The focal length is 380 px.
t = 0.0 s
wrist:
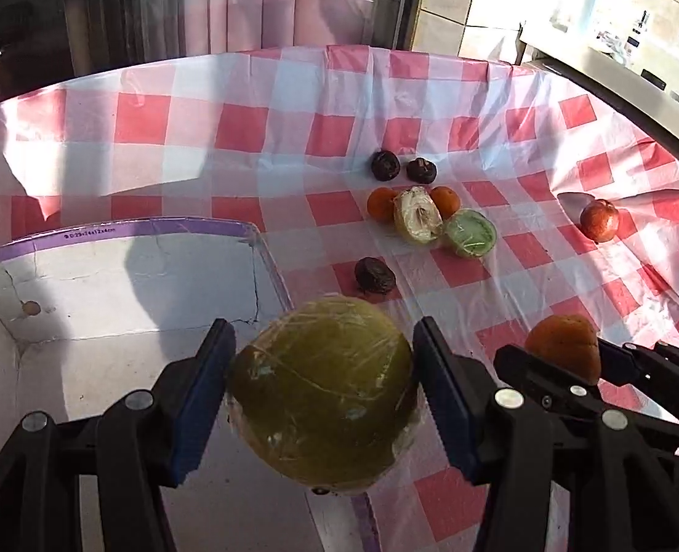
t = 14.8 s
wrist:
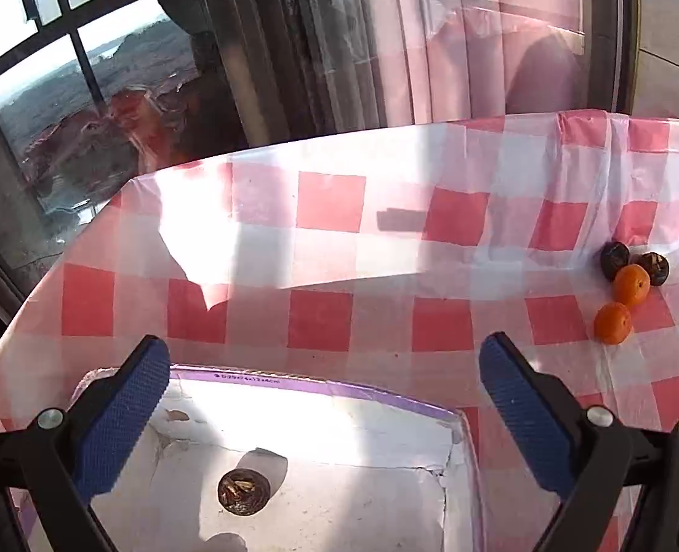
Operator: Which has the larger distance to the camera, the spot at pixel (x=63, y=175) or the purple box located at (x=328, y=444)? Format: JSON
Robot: {"value": "spot at pixel (x=63, y=175)"}
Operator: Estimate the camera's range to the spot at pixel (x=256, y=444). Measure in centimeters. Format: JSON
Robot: {"value_cm": 26.6}
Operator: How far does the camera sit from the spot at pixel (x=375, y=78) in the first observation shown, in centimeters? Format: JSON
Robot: {"value_cm": 39.7}
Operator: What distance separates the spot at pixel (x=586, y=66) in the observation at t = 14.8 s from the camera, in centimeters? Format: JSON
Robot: {"value_cm": 45.0}
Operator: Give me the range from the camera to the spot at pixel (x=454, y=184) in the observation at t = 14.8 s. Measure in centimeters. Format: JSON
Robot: {"value_cm": 29.5}
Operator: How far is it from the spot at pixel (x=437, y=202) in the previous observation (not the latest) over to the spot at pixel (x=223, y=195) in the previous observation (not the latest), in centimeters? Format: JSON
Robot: {"value_cm": 24.3}
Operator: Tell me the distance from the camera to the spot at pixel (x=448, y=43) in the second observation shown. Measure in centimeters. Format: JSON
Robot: {"value_cm": 45.9}
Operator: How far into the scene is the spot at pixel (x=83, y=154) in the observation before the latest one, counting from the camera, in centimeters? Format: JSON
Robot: {"value_cm": 30.0}
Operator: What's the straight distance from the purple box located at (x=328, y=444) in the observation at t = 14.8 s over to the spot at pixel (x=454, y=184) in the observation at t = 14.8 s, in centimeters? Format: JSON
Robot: {"value_cm": 22.0}
